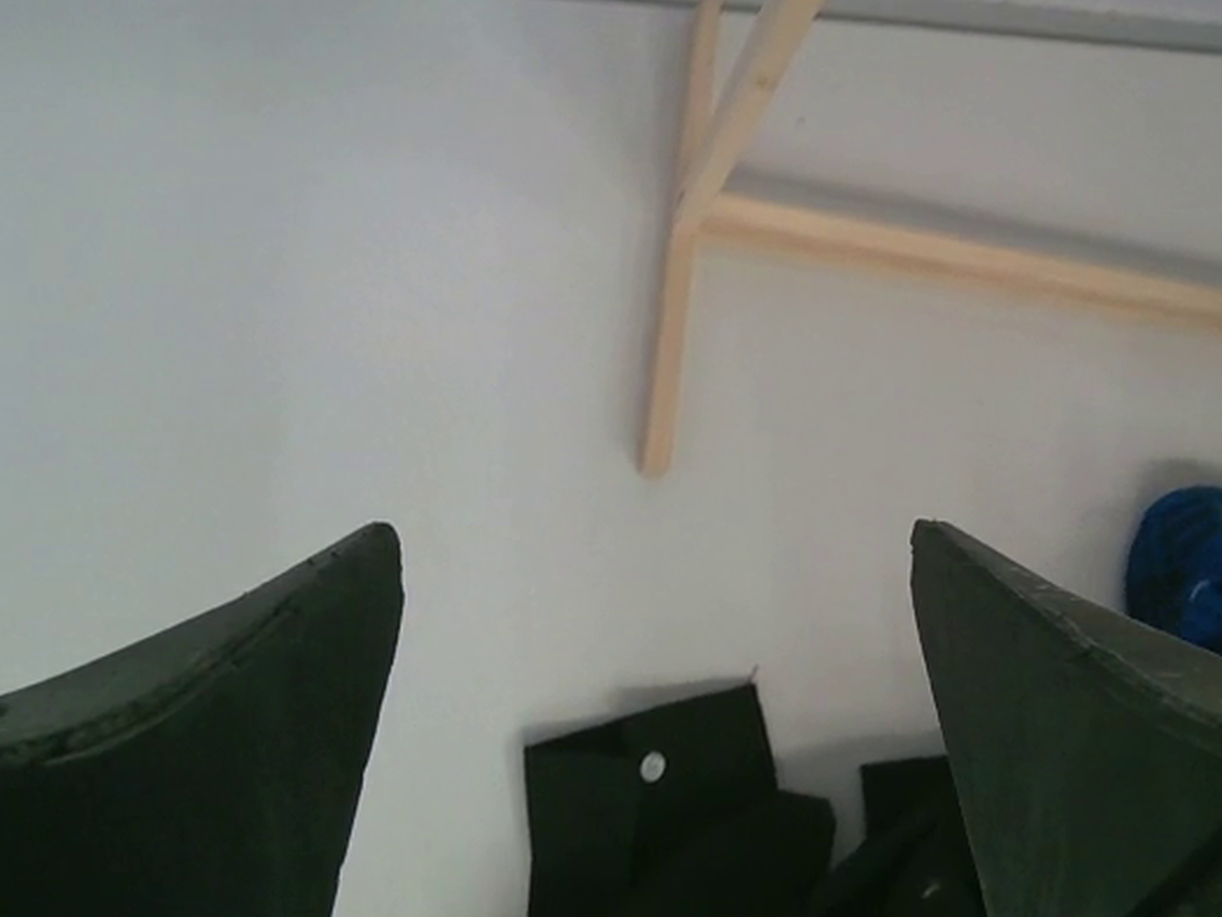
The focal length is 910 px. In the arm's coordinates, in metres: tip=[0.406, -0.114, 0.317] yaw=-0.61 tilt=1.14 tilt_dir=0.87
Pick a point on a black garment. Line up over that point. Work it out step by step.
Black garment: pixel (662, 852)
Going straight down, the gripper lands at: (538, 631)
Error right in the image ≈ 0.059 m
Error up in the image ≈ -0.100 m
Image right, in the arm's axes = (cos(yaw), sin(yaw)) = (cos(-0.61), sin(-0.61)) = (0.820, -0.573)
Image up, in the arm's axes = (-sin(yaw), cos(yaw)) = (0.573, 0.820)
Move = error right × image right + error up × image up = 0.059 × (0.820, -0.573) + (-0.100) × (0.573, 0.820) = (-0.009, -0.116) m
New position = tip + move = (0.406, -0.114) + (-0.009, -0.116) = (0.397, -0.230) m
Length of the move = √((-0.009)² + (-0.116)²) = 0.116 m
Lined up before moving (within 0.02 m)? 0.116 ≥ 0.02, so no
